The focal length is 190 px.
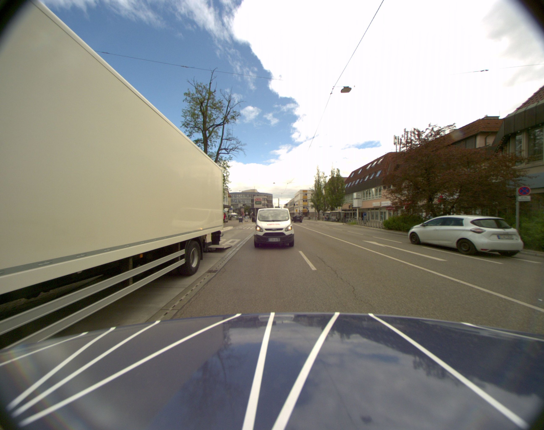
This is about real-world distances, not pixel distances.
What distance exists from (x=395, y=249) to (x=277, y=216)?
589cm

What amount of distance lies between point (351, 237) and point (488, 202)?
8.04 meters

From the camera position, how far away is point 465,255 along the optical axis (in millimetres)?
7953

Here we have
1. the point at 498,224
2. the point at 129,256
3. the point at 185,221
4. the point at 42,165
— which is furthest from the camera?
the point at 498,224

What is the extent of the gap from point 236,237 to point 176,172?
10389 millimetres

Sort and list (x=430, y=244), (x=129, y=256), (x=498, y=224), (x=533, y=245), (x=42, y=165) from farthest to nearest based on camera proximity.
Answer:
(x=430, y=244), (x=498, y=224), (x=533, y=245), (x=129, y=256), (x=42, y=165)

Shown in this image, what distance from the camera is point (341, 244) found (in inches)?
417

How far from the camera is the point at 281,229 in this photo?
9307 millimetres

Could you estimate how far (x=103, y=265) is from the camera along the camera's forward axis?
7.75 ft

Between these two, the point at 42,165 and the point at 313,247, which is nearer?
the point at 42,165

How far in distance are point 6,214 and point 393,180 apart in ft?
66.1

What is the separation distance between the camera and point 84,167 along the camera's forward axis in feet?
6.95

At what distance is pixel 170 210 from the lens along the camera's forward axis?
385 cm

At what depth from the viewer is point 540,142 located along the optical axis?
13.7m

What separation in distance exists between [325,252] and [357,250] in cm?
155

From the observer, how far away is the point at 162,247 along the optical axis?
367 cm

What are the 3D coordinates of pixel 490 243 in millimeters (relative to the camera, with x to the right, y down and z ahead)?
(7287, 879, 6398)

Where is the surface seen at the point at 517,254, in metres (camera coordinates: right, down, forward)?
(7.41, 1.13, 5.78)

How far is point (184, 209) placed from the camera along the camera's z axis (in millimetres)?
4488

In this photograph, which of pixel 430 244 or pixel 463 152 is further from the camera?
pixel 463 152

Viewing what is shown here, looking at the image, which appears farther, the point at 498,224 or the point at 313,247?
the point at 313,247

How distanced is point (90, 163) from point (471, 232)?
421 inches

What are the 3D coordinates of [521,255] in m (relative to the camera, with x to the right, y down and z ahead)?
(7.46, 1.16, 5.74)
